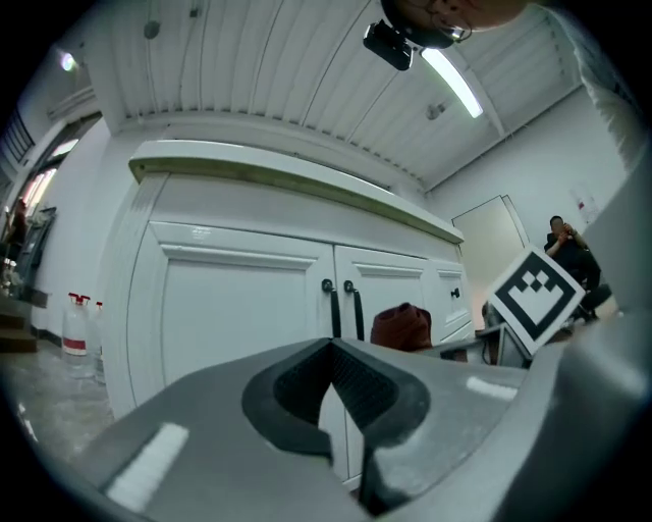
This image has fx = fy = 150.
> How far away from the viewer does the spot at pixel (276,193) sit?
24.2 cm
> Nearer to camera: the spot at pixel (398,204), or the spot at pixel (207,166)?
The spot at pixel (207,166)
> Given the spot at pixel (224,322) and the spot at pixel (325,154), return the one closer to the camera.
The spot at pixel (224,322)
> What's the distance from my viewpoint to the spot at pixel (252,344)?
16.8 cm
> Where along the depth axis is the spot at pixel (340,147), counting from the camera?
195.1 cm
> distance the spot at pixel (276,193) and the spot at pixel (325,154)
230.0 cm
